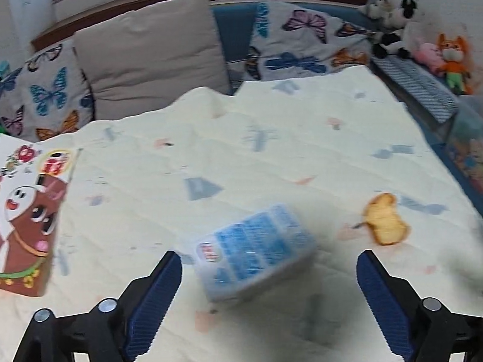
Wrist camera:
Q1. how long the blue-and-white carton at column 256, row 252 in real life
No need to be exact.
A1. Roughly 10 cm

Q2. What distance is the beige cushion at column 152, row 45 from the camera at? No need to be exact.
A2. Roughly 80 cm

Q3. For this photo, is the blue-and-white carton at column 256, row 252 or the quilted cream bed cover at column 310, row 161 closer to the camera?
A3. The blue-and-white carton

